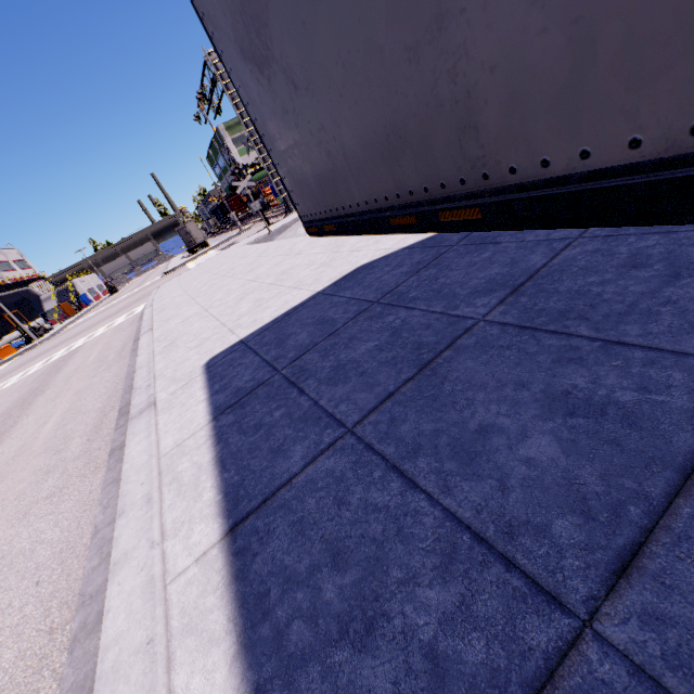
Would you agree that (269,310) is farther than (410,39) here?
Yes

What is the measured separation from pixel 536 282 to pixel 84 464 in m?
5.29

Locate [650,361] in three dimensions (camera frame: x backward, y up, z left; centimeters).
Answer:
(-161, -7, -141)

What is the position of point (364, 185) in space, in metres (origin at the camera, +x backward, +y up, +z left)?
(-2.01, 0.93, -0.10)

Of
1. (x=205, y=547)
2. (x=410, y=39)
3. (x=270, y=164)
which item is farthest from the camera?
(x=270, y=164)

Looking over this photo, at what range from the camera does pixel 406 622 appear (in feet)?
3.90

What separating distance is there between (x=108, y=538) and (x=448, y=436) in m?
2.71

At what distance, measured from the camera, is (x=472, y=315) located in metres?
2.63

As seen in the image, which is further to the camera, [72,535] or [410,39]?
[72,535]

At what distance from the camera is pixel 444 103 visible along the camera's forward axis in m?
1.23

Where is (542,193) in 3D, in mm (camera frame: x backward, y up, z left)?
(-1079, 477, -609)

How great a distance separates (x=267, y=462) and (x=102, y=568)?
143cm

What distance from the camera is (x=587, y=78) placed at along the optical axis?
0.84m

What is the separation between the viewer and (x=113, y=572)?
200cm

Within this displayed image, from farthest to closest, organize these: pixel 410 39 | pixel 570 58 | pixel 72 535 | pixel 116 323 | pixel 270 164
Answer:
pixel 270 164 > pixel 116 323 > pixel 72 535 > pixel 410 39 > pixel 570 58

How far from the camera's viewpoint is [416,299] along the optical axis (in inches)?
130

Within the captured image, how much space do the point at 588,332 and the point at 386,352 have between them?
4.30ft

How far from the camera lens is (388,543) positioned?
145 cm

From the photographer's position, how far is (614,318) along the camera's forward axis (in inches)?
76.6

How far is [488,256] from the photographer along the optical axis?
3.39 metres

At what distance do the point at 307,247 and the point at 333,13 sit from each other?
7.30 metres

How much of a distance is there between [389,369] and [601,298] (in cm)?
139

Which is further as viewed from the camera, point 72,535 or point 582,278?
point 72,535
